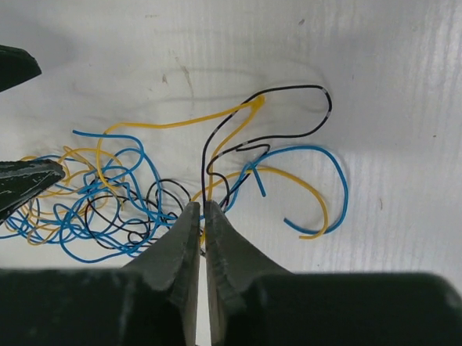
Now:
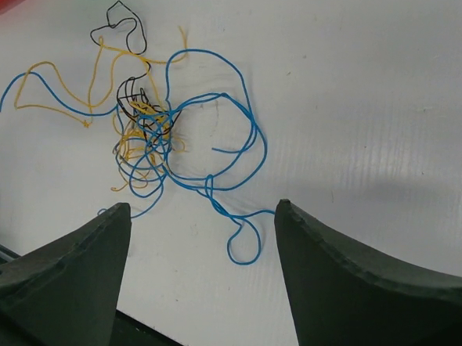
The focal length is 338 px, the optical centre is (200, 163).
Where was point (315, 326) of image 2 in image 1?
on the gripper
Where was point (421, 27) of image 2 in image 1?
out of view
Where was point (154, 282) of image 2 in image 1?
hidden
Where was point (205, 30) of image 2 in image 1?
out of view
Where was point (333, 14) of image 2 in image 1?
out of view
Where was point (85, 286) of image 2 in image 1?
on the gripper
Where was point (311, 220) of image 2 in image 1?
on the gripper
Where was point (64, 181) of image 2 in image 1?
out of view
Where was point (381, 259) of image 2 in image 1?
on the gripper
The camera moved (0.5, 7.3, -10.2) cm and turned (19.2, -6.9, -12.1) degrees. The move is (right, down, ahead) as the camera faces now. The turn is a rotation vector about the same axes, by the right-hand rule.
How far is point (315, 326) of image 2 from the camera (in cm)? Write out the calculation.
Same point in image 1: it moves with the camera, so can't triangulate
Depth by eye ≈ 9.5 cm
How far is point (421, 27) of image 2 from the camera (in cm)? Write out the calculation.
Same point in image 1: out of view, so can't triangulate
Depth by eye ≈ 21.6 cm
